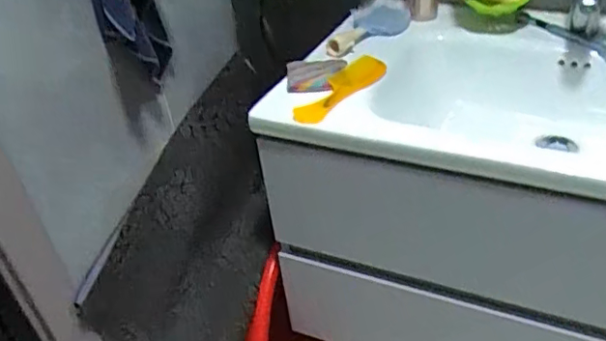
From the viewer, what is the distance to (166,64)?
846 mm

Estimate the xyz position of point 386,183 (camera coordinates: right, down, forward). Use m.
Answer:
(0.114, 0.017, 0.764)

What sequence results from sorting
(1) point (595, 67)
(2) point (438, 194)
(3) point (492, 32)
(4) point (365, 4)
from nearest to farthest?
(2) point (438, 194) → (1) point (595, 67) → (3) point (492, 32) → (4) point (365, 4)

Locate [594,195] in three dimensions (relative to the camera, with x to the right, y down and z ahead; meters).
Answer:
(0.320, 0.028, 0.599)

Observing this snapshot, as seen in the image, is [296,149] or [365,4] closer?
[296,149]

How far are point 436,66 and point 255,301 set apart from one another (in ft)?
1.651

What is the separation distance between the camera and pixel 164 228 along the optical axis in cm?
92.5

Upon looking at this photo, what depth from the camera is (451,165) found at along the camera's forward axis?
0.663 meters

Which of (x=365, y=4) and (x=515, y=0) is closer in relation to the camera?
(x=515, y=0)

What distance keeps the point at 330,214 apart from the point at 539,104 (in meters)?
0.371

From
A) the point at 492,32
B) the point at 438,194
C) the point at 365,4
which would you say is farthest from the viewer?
the point at 365,4

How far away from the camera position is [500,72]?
2.884 ft

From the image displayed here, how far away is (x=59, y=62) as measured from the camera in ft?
2.821

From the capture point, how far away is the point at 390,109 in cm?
89.2

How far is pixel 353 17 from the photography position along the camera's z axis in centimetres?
95.2

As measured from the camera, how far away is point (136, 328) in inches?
36.00

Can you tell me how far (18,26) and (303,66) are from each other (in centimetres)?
40.4

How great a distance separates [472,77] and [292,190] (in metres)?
0.338

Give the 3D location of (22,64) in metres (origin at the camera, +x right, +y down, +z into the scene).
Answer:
(-0.422, -0.161, 0.884)

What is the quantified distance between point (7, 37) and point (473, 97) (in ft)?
2.312

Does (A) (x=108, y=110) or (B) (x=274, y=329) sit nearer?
(A) (x=108, y=110)

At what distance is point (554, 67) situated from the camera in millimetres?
850

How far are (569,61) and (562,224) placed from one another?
1.047 ft
